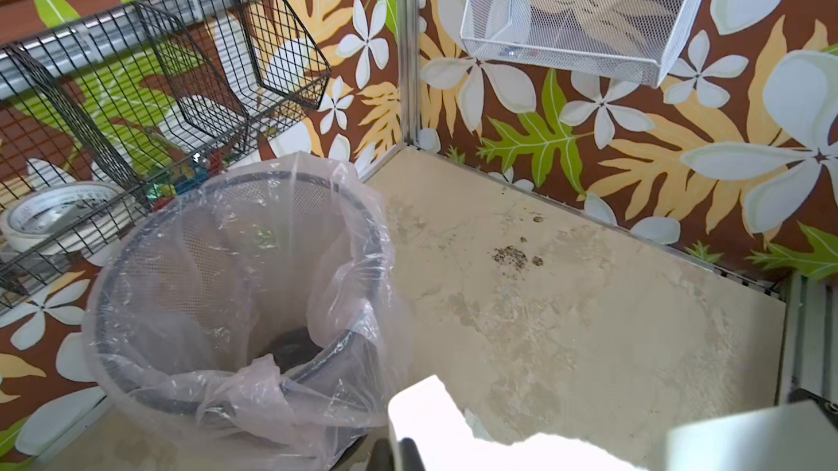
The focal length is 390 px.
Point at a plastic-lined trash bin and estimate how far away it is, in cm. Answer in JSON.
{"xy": [248, 330], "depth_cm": 47.6}
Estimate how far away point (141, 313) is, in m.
0.336
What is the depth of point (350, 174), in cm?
36.7
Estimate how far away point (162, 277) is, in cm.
37.2
